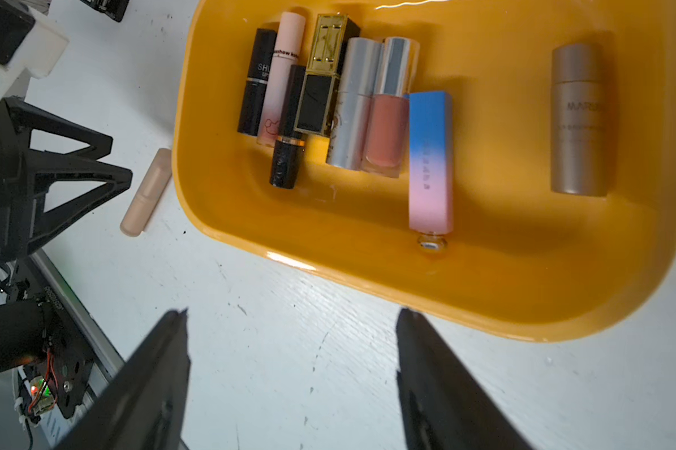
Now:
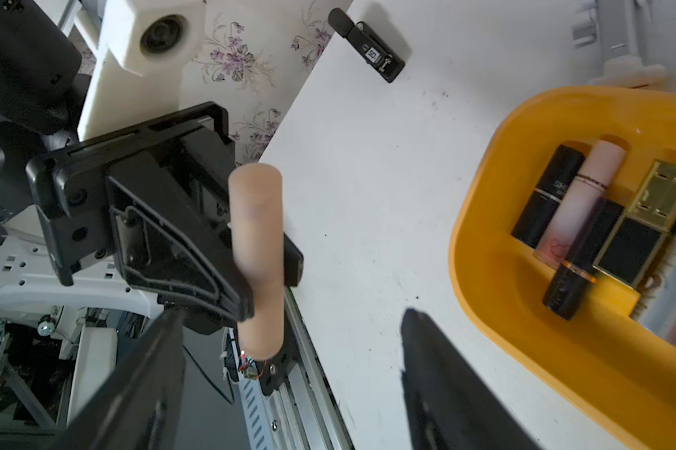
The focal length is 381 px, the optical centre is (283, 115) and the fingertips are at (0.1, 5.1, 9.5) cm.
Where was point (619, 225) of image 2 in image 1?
[305, 83]
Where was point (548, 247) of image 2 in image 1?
[265, 129]
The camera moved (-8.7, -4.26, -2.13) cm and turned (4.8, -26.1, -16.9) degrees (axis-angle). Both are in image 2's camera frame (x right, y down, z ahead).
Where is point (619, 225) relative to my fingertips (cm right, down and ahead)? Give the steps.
Match in image 1: (305, 83)
Lens distortion: small
With the camera's turn undone = (305, 83) rotated by (-4.8, 26.1, 16.9) degrees = (500, 150)
Parallax in x = 500 − 619 = -119 px
Pixels from centre = 500 − 283 = 217 px
Depth = (focal length × move right − pixels from centre × move ahead) ÷ parallax = (381 × (-8.7) − 217 × (-2.13)) ÷ (-119) = (-3314.7 − (-462.21)) ÷ (-119) = -2852.49 ÷ (-119) = 24.0 cm
Right of the camera ≈ 21.2 cm
Down from the camera ≈ 6.5 cm
From the fingertips = (right, down, depth) − fingertips = (21.2, 6.5, 24.0) − (0.1, 5.1, 9.5) = (21.1, 1.4, 14.5) cm
Is that point where the fingertips would close? no
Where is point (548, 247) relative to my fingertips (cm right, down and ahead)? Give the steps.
Match in image 1: (265, 129)
Lens distortion: small
With the camera's turn undone = (265, 129) rotated by (-4.8, 26.1, 16.9) degrees = (437, 185)
Parallax in x = 437 − 548 = -111 px
Pixels from centre = 437 − 283 = 154 px
Depth = (focal length × move right − pixels from centre × move ahead) ÷ parallax = (381 × (-8.7) − 154 × (-2.13)) ÷ (-111) = (-3314.7 − (-328.02)) ÷ (-111) = -2986.68 ÷ (-111) = 26.9 cm
Right of the camera ≈ 18.7 cm
Down from the camera ≈ 8.7 cm
From the fingertips = (right, down, depth) − fingertips = (18.7, 8.7, 26.9) − (0.1, 5.1, 9.5) = (18.6, 3.6, 17.4) cm
Is that point where the fingertips would close? no
